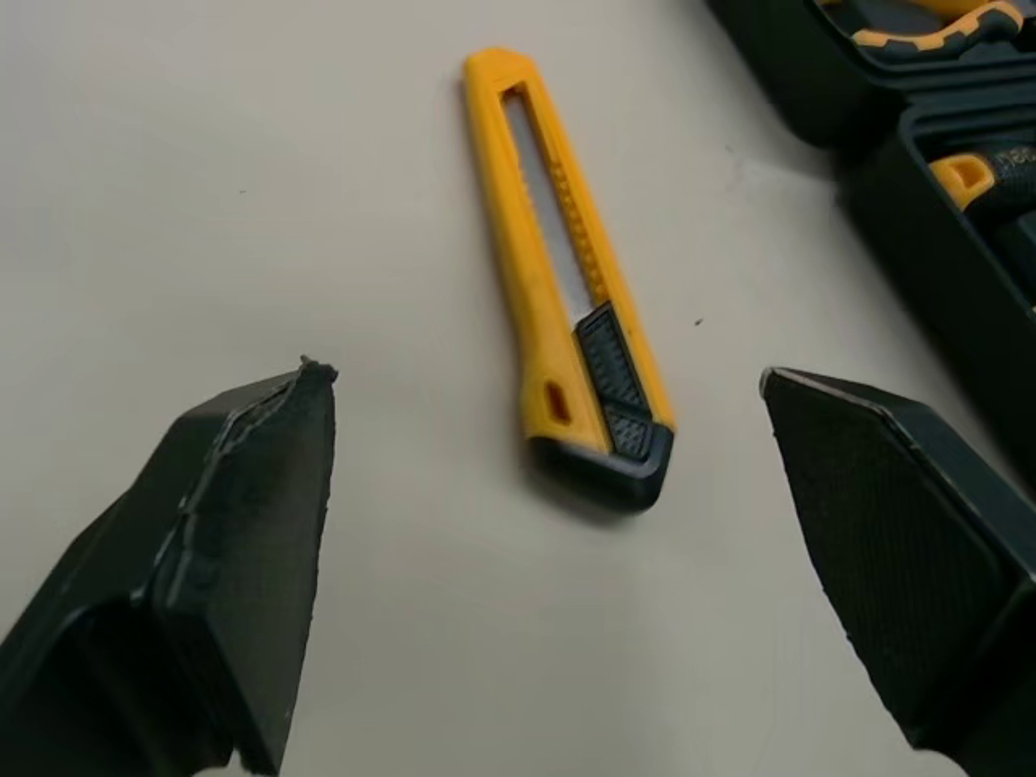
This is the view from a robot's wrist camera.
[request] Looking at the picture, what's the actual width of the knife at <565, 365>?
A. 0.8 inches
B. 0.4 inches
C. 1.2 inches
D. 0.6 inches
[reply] C. 1.2 inches
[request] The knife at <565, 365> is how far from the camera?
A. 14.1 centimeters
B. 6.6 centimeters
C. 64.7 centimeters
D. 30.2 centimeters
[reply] A. 14.1 centimeters
